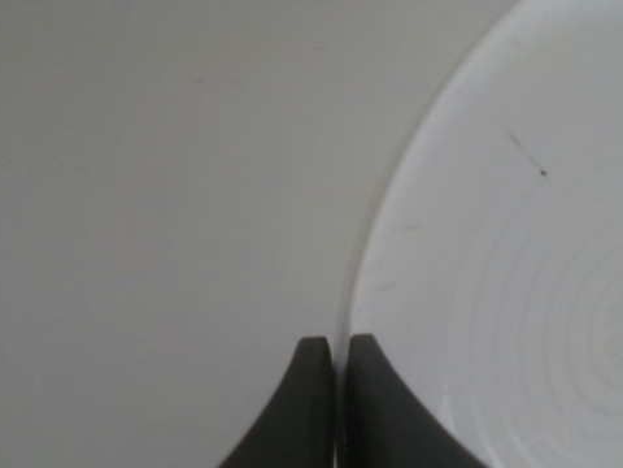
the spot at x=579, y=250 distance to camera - 13.7 cm
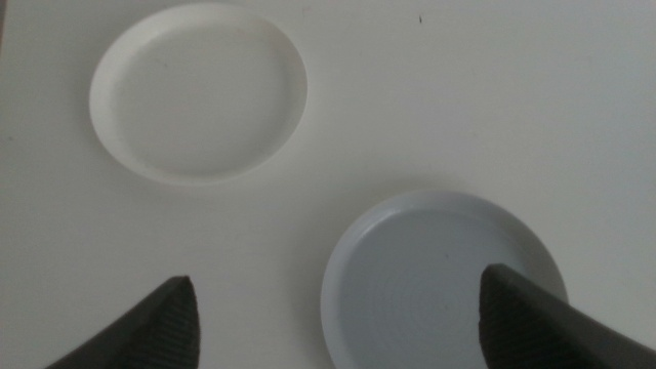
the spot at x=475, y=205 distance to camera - 38.3 cm
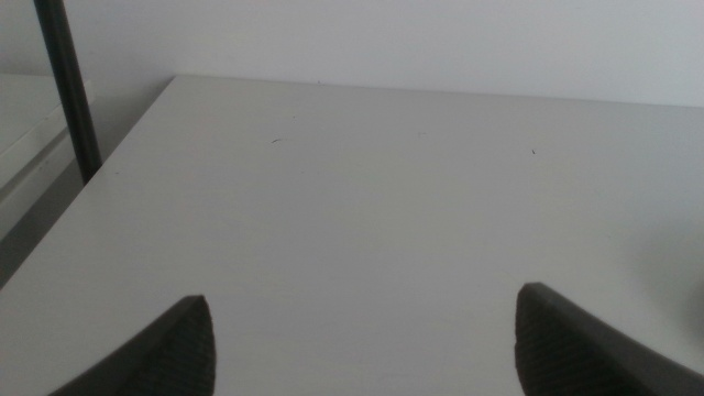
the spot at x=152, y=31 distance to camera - 59.1 cm
